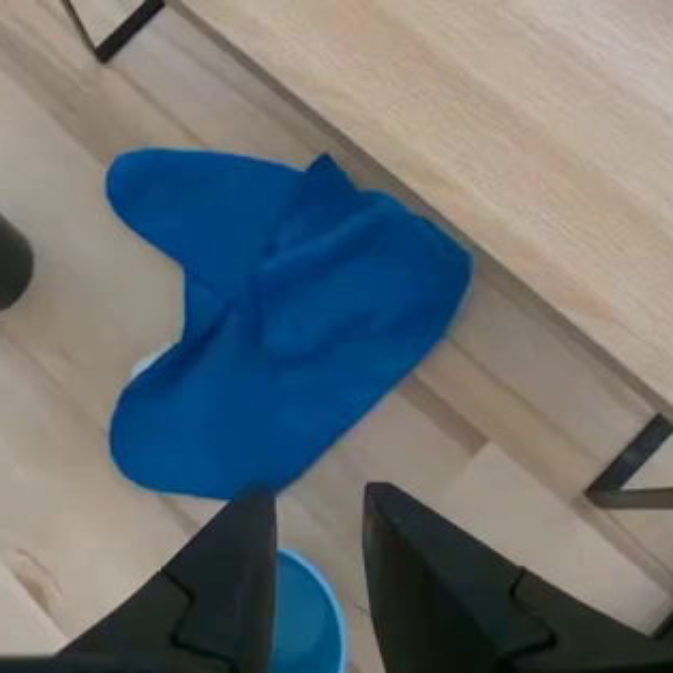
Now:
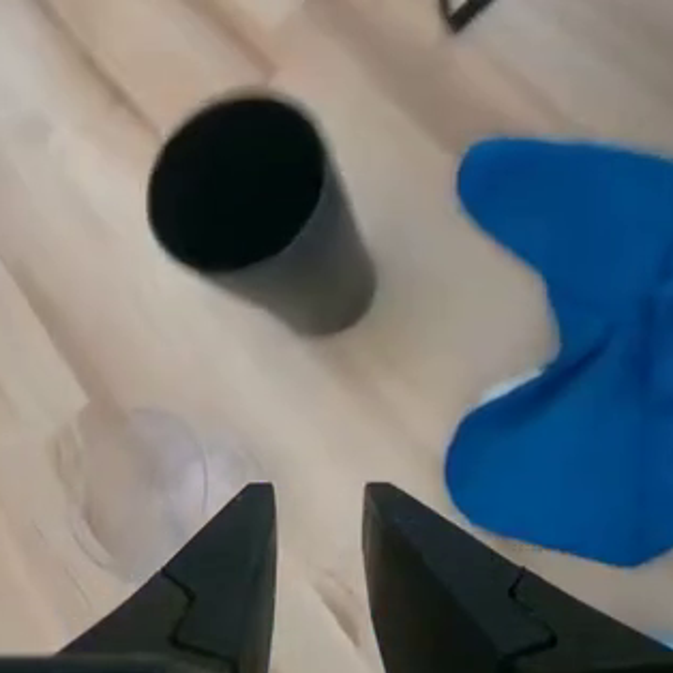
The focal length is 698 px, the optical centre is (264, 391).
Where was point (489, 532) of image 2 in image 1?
[148, 490]
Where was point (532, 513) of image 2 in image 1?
[182, 466]
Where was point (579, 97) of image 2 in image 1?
[205, 115]
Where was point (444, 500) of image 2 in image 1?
[111, 465]
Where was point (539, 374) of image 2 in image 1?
[175, 344]
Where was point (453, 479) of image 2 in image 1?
[116, 445]
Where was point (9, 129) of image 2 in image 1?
out of view
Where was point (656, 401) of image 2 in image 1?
[269, 359]
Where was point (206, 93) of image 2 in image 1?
out of view
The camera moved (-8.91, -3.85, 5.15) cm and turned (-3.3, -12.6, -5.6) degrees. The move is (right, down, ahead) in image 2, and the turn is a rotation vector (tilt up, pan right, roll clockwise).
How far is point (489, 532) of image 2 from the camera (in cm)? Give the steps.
Match in image 1: (148, 490)
Lens distortion: small
With the camera's turn undone = (148, 490) rotated by (3.3, 12.6, 5.6) degrees = (296, 444)
Disparity in x = 296 − 489 = -193 px
Pixels from centre = 296 − 264 = 32 px
Depth = (focal length × move right − pixels from centre × move ahead) / disparity = (698 × (-8.91) − 32 × 5.15) / (-193) = (-6219.18 − 164.8) / (-193) = -6383.98 / (-193) = 33.1 cm
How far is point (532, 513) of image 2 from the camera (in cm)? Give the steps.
Match in image 1: (182, 466)
Lens distortion: small
With the camera's turn undone = (182, 466) rotated by (3.3, 12.6, 5.6) degrees = (331, 425)
Disparity in x = 331 − 532 = -201 px
Pixels from centre = 331 − 264 = 67 px
Depth = (focal length × move right − pixels from centre × move ahead) / disparity = (698 × (-8.91) − 67 × 5.15) / (-201) = (-6219.18 − 345.05) / (-201) = -6564.23 / (-201) = 32.7 cm
